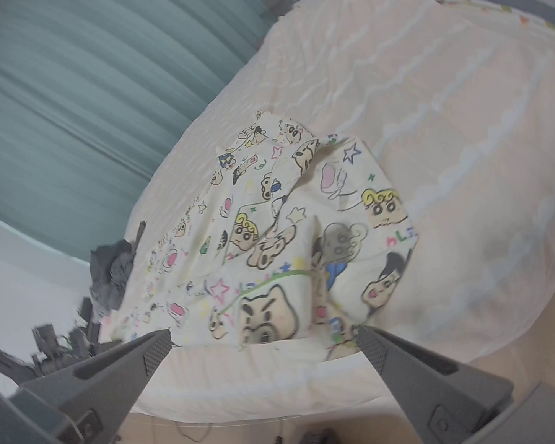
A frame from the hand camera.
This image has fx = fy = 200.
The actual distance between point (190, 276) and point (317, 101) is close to 370 mm.
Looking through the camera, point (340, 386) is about 130 mm away.
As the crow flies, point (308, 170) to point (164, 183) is 898 mm.
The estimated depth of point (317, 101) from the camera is 305 mm.
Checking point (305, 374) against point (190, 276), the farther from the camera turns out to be point (190, 276).
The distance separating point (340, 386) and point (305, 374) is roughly 32 mm.
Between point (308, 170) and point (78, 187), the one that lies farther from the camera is point (78, 187).
